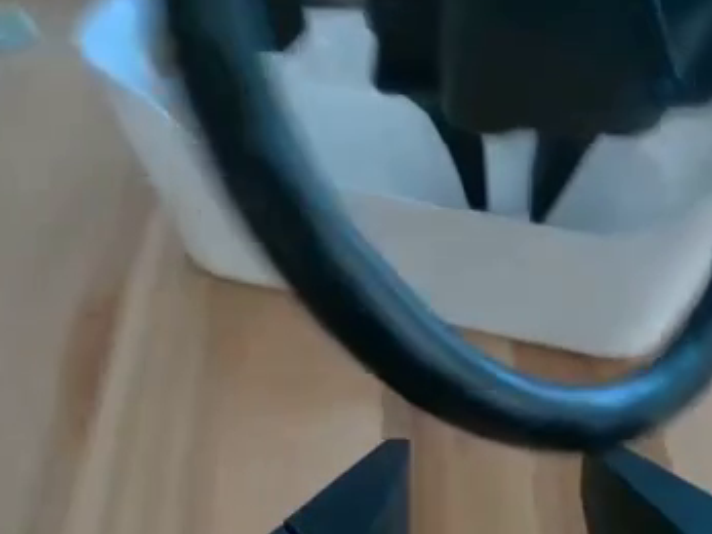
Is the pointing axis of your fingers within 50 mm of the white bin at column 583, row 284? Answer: yes
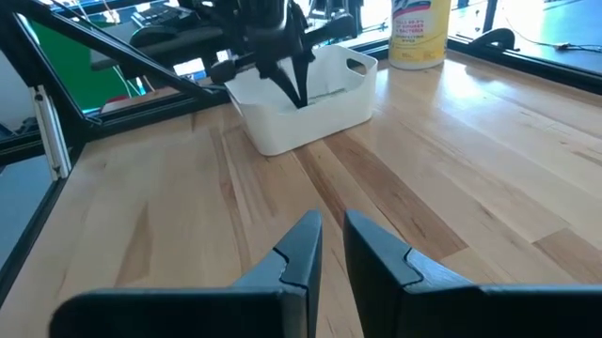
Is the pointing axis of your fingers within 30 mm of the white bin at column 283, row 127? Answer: no
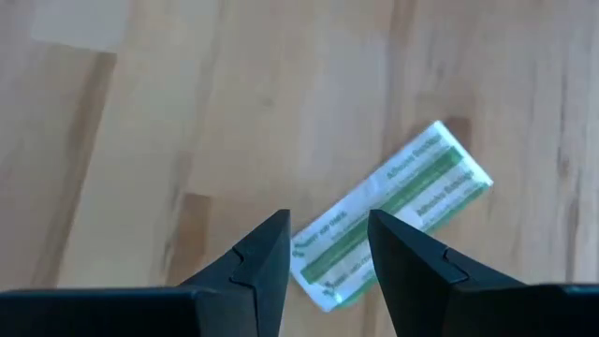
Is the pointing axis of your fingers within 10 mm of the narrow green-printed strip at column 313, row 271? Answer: no
